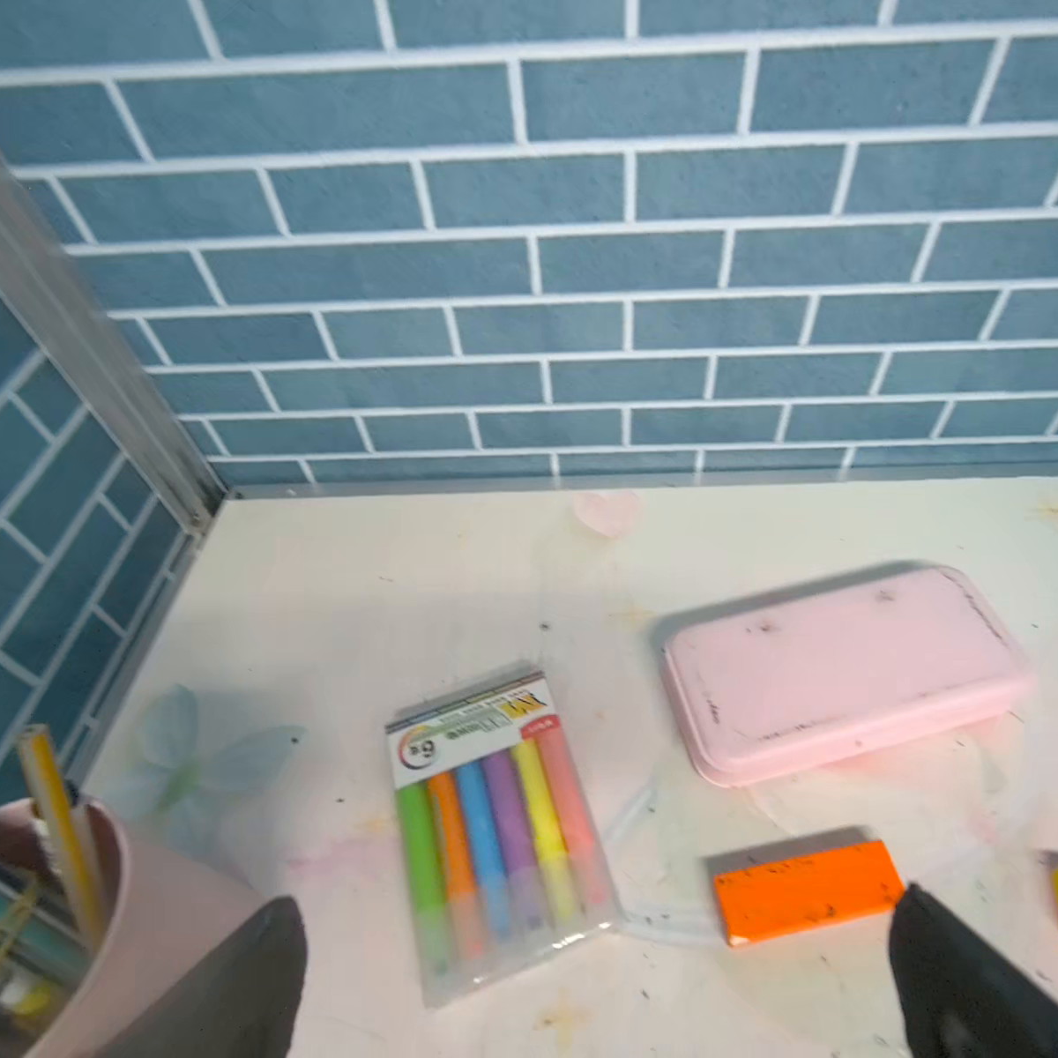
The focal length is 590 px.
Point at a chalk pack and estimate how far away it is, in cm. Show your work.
Position in the image: (511, 887)
Edges: (405, 865), (586, 807)
Size in pixels = √((586 − 405)² + (865 − 807)²) = 190 px
Actual size ≈ 9.6 cm
Depth = focal length × actual size ÷ size in pixels = 590 × 9.6 ÷ 190 = 29.8 cm
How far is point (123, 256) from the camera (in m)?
0.390
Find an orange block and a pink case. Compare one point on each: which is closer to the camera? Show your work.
Orange block: pixel (782, 897), depth ≈ 28.6 cm
Pink case: pixel (823, 677), depth ≈ 33.7 cm
Comparison: 28.6 < 33.7
Closer to the camera: orange block
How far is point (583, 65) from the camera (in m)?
0.310
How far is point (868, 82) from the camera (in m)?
0.309
